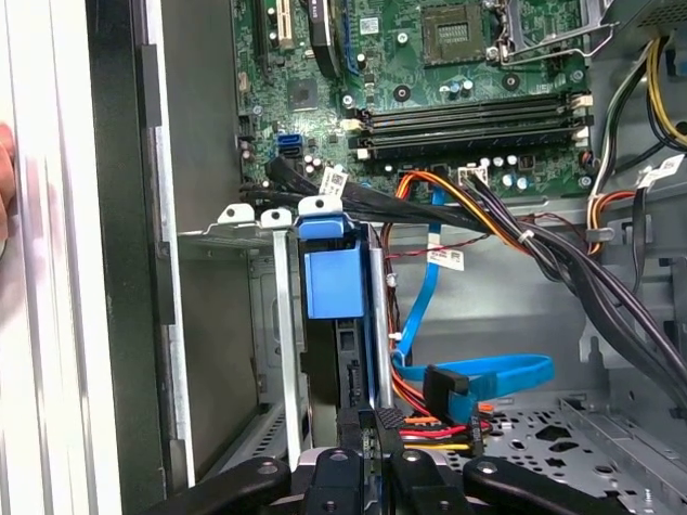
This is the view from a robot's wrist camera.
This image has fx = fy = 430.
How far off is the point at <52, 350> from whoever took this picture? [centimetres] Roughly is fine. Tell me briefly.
The point at <52, 350> has a depth from the camera of 35 centimetres.
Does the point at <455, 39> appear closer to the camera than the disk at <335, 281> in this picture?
No
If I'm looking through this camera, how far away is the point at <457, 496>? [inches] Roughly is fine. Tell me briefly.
From the lens, the point at <457, 496> is about 4 inches away.
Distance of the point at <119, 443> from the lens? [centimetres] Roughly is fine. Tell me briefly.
The z-distance from the camera to the point at <119, 443> is 16 centimetres.
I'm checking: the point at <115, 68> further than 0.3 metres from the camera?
No
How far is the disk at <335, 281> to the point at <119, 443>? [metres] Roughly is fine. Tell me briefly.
The disk at <335, 281> and the point at <119, 443> sit about 0.10 metres from each other.
